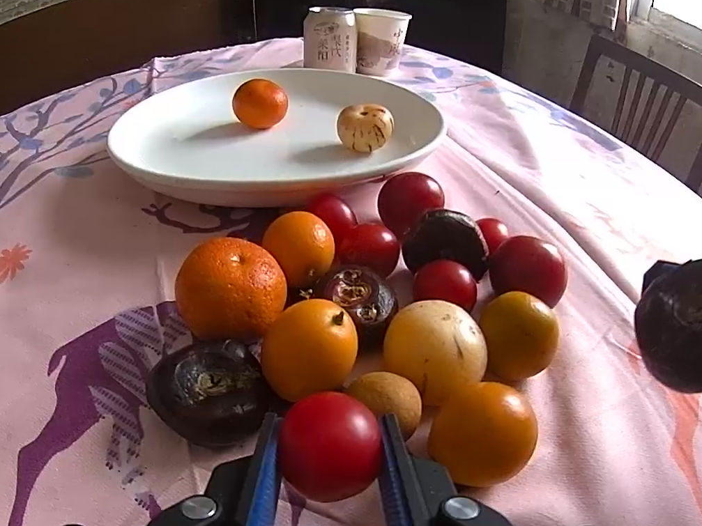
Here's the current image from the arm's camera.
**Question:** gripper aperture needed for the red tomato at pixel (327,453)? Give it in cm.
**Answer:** 2.7 centimetres

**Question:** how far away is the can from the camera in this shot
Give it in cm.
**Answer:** 40.3 centimetres

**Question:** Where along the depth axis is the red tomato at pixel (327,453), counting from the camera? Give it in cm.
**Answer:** 10.2 centimetres

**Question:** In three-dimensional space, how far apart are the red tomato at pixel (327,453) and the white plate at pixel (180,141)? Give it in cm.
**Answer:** 29.8 centimetres

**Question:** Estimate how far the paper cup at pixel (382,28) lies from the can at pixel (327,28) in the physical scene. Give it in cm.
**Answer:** 6.8 centimetres

